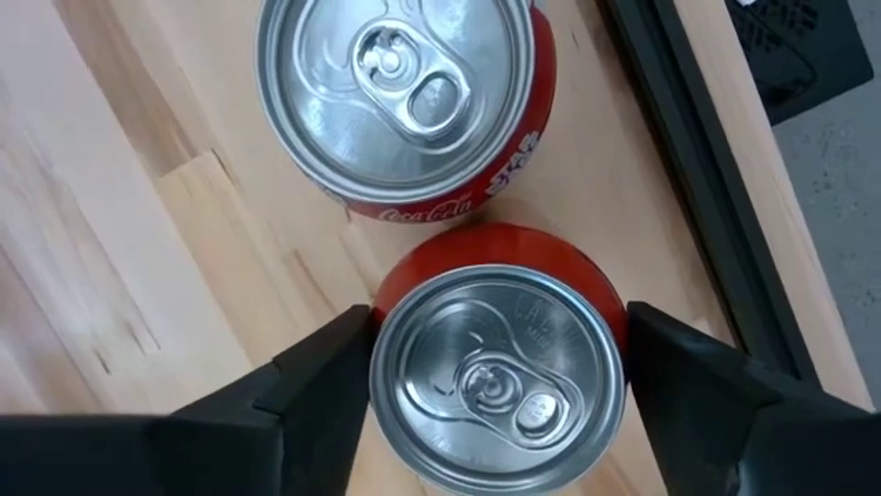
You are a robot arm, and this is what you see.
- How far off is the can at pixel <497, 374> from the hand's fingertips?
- 2.5 cm.
